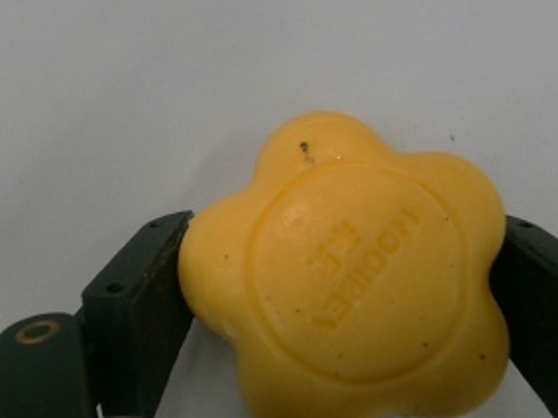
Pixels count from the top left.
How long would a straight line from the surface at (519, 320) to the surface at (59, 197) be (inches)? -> 4.4 in
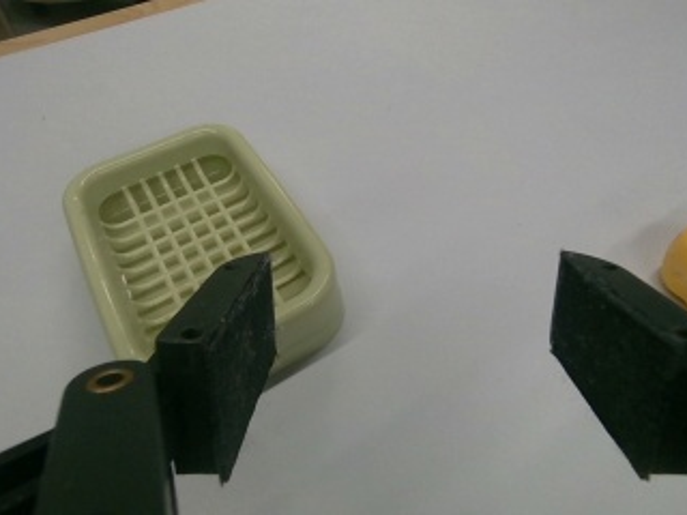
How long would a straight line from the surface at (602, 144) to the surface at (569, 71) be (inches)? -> 2.8 in
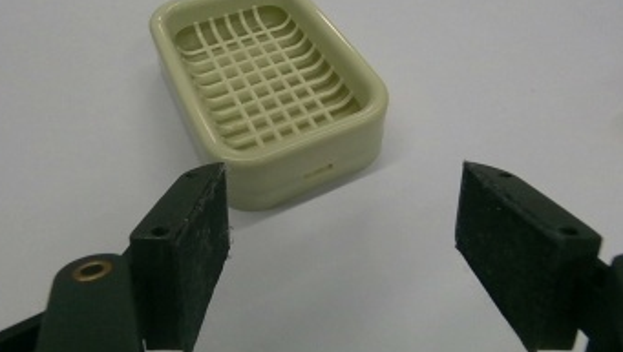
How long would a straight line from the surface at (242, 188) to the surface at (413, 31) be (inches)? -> 6.3 in
